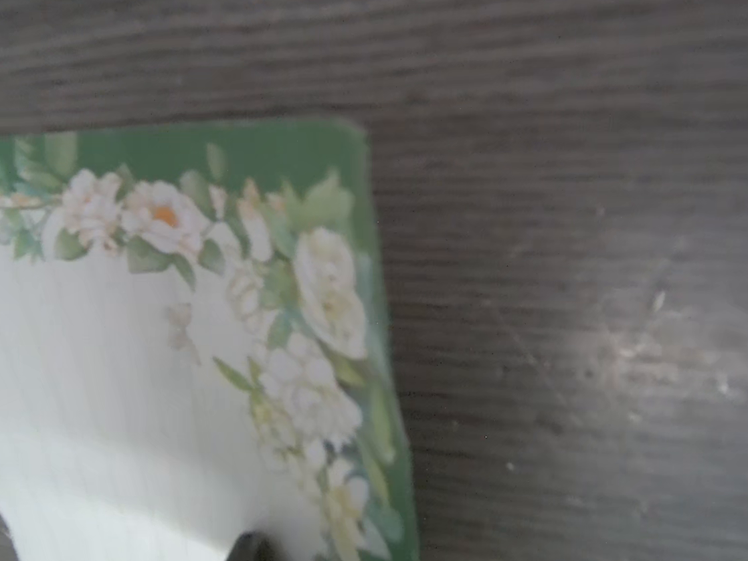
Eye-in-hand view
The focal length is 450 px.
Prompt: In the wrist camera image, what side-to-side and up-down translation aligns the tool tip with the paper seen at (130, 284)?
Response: left by 3.0cm, then up by 5.7cm

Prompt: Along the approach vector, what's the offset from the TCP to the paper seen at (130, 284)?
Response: roughly 0.6cm

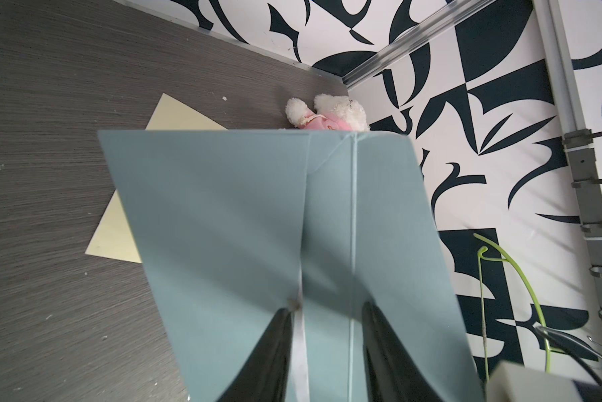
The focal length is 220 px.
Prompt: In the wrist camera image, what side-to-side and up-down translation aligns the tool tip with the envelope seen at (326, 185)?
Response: right by 0.1cm, then up by 5.4cm

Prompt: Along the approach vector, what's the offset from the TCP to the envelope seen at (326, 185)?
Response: roughly 1.2cm

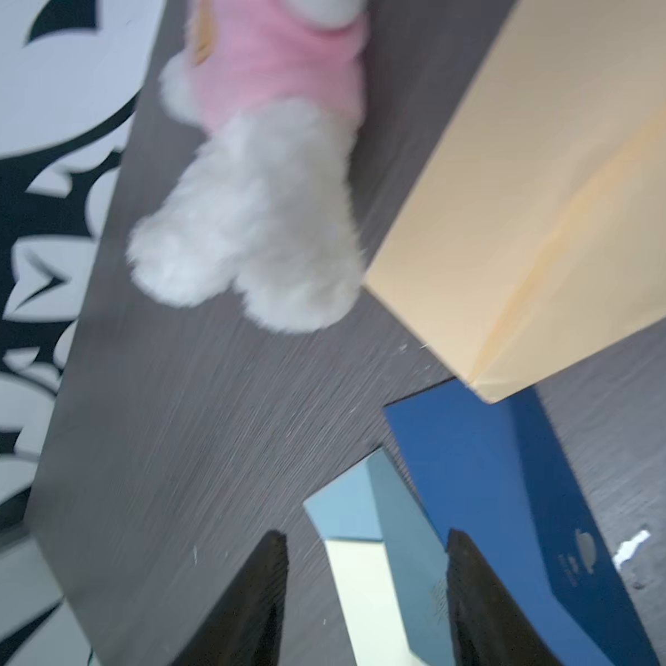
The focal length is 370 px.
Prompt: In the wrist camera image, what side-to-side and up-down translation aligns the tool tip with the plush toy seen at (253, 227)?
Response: left by 6.3cm, then up by 4.9cm

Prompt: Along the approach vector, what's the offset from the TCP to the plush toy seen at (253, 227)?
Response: roughly 13.3cm

